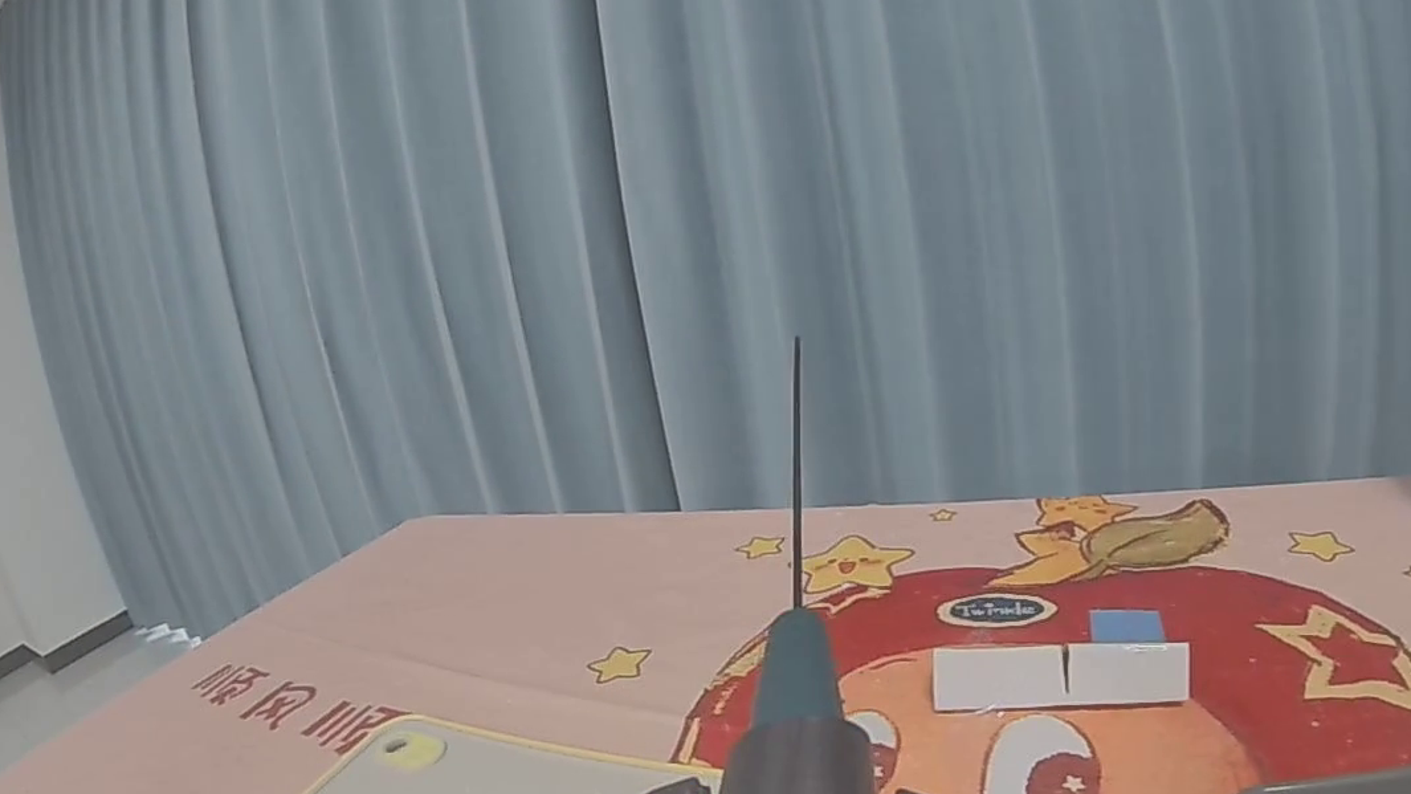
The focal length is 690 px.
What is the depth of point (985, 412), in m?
0.987
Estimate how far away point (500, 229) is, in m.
1.089
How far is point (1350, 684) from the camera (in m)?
0.251
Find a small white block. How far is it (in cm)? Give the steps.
Position in the image: (1020, 675)
Endpoints: (931, 681), (1064, 676)
Apparent size = sqrt((1064 - 931)^2 + (681 - 676)^2) = 133 px
Actual size ≈ 5.9 cm
Distance from the camera = focal length * actual size / apparent size = 690 * 5.9 / 133 = 30.6 cm
